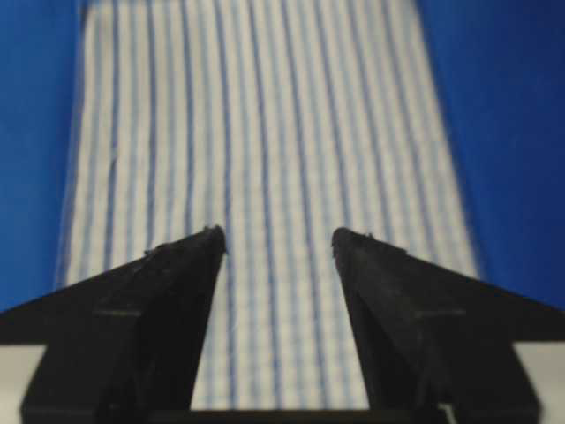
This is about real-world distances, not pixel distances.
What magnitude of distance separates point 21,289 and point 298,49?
0.268 meters

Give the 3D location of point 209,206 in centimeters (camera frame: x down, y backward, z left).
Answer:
(-1.0, -39.3, 4.8)

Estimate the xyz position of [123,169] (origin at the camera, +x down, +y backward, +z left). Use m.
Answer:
(-0.036, -0.404, 0.110)

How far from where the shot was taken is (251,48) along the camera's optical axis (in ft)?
1.486

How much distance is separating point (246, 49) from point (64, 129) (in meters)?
0.152

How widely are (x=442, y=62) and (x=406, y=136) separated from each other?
0.079 m

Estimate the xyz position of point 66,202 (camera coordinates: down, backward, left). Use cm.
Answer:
(-1.2, -39.2, 14.5)

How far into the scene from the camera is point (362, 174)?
408 millimetres

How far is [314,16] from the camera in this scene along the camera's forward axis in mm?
469

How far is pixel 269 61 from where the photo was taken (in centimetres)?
44.8

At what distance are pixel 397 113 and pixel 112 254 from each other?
0.230 meters

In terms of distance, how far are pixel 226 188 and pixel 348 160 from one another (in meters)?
0.090

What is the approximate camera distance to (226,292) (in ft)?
1.204

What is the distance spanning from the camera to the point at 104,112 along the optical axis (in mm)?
424

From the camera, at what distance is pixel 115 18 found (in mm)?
462

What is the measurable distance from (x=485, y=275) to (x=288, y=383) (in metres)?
0.149

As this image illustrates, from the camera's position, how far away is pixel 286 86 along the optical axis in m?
0.439

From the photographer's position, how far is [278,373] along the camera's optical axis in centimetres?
34.6
